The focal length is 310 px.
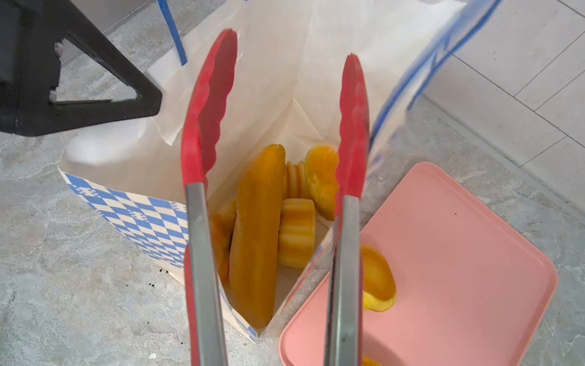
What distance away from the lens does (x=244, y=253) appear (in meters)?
0.33

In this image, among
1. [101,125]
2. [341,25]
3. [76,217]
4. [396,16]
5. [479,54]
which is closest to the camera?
[101,125]

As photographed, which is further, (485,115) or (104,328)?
(485,115)

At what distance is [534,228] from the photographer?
52.2cm

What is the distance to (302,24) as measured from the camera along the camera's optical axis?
0.33 metres

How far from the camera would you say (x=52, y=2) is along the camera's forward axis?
0.466ft

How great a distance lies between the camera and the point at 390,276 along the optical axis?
0.40 meters

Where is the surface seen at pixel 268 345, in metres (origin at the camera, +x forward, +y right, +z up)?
(0.389, -0.033, -0.201)

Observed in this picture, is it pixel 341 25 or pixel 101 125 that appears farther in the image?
pixel 341 25

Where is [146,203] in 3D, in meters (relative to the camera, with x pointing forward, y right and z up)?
(0.179, -0.086, -0.012)

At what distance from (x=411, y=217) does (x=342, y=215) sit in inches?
17.03

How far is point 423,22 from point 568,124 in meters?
0.40

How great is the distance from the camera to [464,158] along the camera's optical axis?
560 mm

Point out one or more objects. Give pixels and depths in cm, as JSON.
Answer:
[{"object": "pink tray", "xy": [476, 272], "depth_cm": 47.0}, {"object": "long loaf", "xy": [257, 239], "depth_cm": 34.1}, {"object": "paper bag", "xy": [138, 219], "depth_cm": 20.3}]

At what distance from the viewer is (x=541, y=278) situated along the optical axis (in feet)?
1.58

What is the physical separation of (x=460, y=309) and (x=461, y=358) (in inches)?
2.44

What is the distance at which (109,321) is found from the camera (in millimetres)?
374

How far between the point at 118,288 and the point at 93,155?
0.27m
